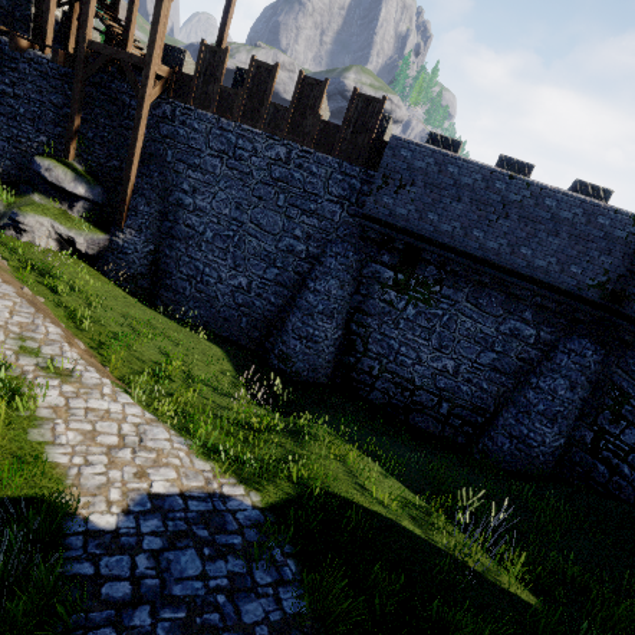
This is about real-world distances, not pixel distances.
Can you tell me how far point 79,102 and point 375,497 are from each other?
1796cm

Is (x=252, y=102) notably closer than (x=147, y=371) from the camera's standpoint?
No

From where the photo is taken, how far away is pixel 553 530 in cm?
1019

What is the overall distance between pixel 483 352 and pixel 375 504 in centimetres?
917

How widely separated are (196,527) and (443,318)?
11.9 m

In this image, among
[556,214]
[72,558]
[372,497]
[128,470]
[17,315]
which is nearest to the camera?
[72,558]

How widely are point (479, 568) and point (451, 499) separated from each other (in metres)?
2.35

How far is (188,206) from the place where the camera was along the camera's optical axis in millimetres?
18389

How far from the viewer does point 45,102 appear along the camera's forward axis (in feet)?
60.2

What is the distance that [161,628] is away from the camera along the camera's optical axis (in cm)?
470

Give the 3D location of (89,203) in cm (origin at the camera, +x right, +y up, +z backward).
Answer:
(-900, 448, -1826)

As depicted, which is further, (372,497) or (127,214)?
(127,214)

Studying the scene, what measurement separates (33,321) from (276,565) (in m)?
7.51

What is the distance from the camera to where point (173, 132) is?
1802 centimetres

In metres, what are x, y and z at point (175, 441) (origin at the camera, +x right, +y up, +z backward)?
(-2.45, -2.16, -7.80)

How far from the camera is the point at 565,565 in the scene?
8.66m

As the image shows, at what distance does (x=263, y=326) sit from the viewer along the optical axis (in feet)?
60.1

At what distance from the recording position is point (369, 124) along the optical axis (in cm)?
1560

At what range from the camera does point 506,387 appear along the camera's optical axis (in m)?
15.7

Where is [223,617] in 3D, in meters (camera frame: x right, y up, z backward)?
(-1.08, -3.42, -5.05)

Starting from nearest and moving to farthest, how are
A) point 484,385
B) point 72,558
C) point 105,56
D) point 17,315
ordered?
point 72,558 → point 17,315 → point 484,385 → point 105,56

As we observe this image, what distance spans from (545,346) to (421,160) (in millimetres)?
7213
